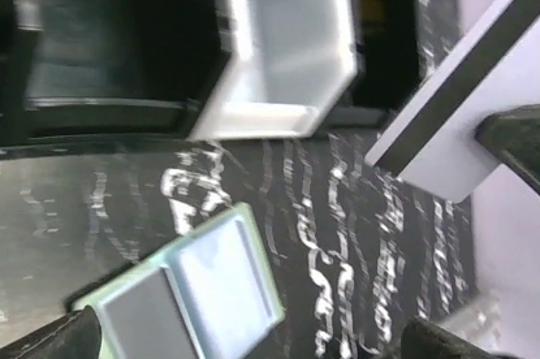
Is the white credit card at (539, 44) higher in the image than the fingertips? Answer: Yes
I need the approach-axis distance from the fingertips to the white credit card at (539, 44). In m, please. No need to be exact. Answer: 0.09 meters
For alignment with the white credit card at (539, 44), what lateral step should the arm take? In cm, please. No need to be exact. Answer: Right by 10 centimeters
